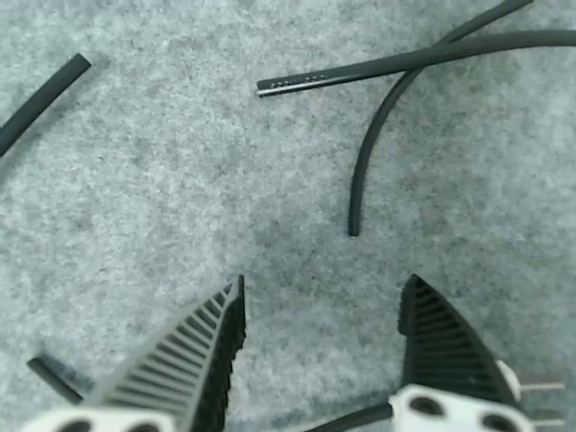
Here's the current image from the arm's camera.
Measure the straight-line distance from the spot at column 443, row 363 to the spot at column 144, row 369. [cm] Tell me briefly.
Approximately 6 cm.
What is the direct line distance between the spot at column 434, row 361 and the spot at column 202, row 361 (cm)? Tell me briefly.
Roughly 5 cm.
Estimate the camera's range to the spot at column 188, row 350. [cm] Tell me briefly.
9 cm.
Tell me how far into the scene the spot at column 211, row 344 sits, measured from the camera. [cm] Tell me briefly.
The depth is 9 cm.
